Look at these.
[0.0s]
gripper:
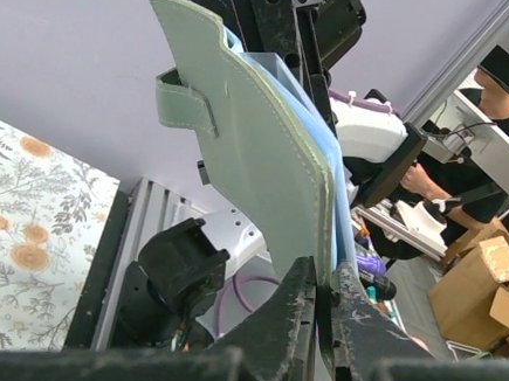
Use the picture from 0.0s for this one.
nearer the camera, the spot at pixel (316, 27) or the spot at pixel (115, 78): spot at pixel (316, 27)
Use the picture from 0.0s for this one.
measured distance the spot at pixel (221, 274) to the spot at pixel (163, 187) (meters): 0.37
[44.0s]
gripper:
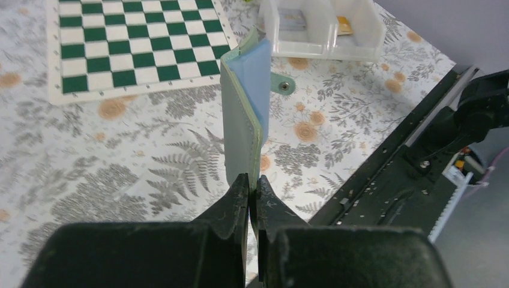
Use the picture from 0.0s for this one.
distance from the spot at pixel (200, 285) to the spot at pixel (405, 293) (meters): 3.01
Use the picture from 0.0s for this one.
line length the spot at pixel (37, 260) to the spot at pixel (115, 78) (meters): 0.30
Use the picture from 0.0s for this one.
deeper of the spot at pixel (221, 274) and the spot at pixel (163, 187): spot at pixel (163, 187)
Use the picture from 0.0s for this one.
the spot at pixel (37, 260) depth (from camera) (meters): 0.60
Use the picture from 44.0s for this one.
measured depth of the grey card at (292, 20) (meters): 0.58
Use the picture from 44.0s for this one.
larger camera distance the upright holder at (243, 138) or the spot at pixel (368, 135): spot at pixel (368, 135)
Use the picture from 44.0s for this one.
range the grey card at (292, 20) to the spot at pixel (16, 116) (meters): 0.54
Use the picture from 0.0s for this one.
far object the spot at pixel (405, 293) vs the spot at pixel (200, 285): spot at pixel (405, 293)
